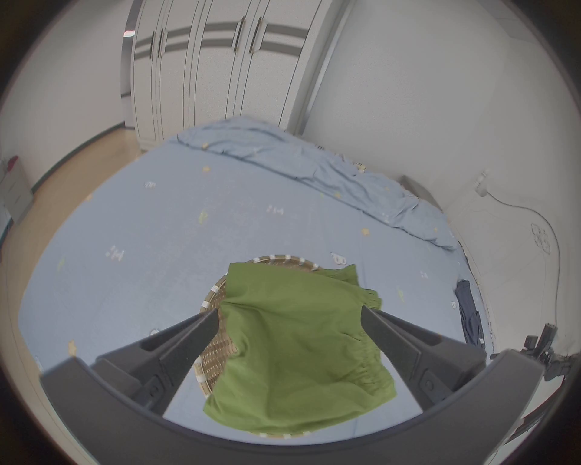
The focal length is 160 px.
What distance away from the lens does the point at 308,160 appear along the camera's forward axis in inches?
24.18

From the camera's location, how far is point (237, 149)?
1.894 ft

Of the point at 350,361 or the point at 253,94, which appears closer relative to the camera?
the point at 350,361

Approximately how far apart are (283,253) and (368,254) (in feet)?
0.913

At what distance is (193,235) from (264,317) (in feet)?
0.849

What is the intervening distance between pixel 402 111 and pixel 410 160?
496 mm

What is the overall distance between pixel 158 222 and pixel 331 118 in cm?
151.9

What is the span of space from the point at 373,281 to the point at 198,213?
50.8cm

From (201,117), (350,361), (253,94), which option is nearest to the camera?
(350,361)

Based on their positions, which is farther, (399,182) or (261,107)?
(399,182)

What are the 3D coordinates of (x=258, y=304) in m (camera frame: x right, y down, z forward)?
(-0.040, 0.092, 0.188)

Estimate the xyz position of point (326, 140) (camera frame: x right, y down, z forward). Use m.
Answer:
(0.351, -0.895, 1.371)

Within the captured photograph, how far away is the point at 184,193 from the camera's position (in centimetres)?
40.0

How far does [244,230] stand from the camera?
1.252ft

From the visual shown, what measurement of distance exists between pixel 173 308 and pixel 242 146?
1.983 feet

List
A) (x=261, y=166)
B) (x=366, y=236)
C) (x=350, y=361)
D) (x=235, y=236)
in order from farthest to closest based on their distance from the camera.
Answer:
(x=261, y=166)
(x=366, y=236)
(x=235, y=236)
(x=350, y=361)

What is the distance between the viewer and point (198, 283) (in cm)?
27.2

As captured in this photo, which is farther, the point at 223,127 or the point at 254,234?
the point at 223,127

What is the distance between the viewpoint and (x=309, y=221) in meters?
0.471

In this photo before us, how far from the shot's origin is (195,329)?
0.208ft

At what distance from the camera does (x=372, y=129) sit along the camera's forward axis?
3.872ft

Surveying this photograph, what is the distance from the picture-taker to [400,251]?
1.714 feet

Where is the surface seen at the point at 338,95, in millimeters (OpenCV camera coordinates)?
(411, -1175, 1047)
